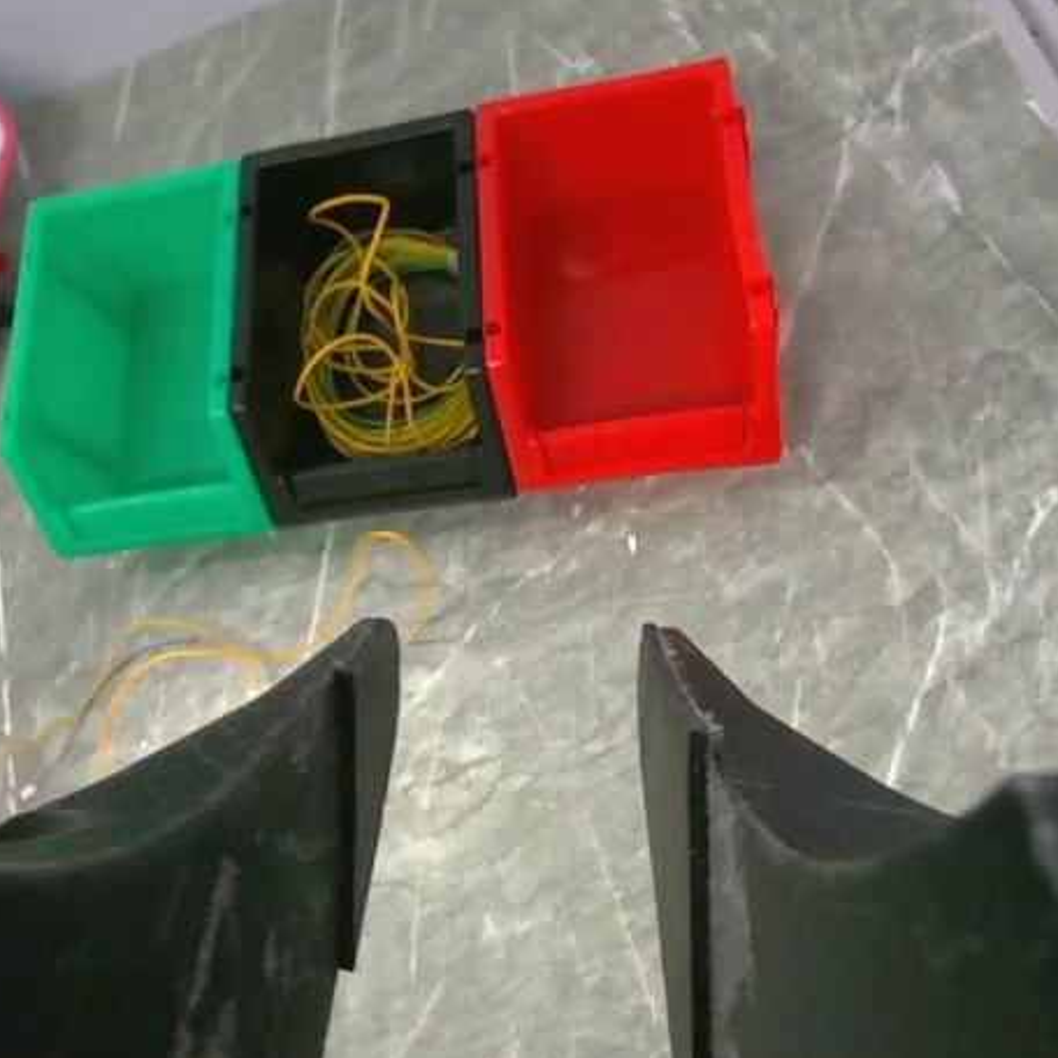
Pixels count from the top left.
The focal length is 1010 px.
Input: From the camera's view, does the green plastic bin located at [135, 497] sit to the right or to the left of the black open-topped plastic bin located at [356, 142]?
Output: left
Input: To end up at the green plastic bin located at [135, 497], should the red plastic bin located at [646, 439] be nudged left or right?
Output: left
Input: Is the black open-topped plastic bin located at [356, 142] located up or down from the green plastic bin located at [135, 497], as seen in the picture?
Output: up
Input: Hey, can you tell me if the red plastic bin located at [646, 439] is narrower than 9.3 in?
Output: yes
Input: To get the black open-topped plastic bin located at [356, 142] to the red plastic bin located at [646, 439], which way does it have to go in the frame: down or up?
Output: down
